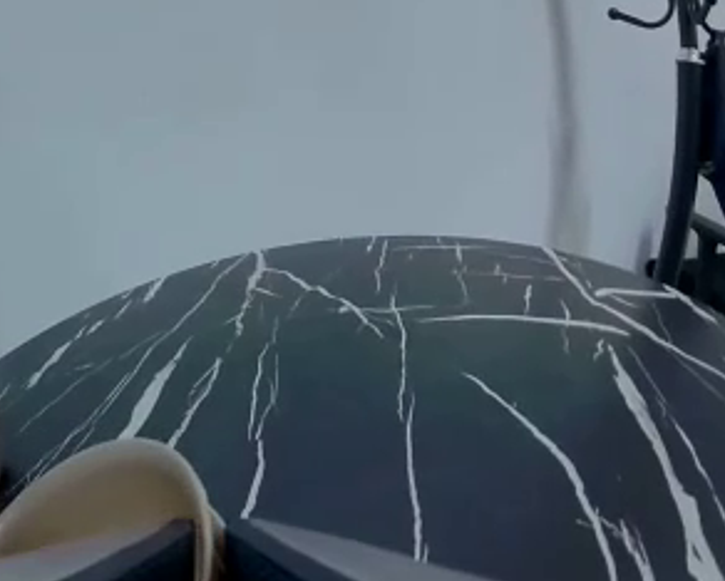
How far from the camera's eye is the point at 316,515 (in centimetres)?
16.2

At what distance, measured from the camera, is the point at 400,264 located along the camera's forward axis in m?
0.450

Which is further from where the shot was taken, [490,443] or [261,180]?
[261,180]

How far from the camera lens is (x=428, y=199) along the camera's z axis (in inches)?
32.63

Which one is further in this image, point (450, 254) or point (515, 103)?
point (515, 103)

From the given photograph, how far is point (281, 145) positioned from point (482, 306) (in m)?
0.491

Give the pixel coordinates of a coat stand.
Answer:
(684, 88)

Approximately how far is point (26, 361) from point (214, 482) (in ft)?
0.934

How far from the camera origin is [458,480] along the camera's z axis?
0.187m

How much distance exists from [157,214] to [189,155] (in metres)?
0.127

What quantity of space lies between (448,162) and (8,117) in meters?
0.855

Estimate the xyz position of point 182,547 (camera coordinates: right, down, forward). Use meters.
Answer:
(-0.041, 0.066, 0.073)

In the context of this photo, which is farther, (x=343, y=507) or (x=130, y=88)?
(x=130, y=88)

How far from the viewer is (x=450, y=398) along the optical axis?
0.244 m

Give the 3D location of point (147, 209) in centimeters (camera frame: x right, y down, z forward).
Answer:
(-38.2, -16.3, 61.1)

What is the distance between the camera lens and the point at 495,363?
0.278 m

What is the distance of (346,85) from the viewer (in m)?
0.682

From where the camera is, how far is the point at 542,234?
0.981 meters
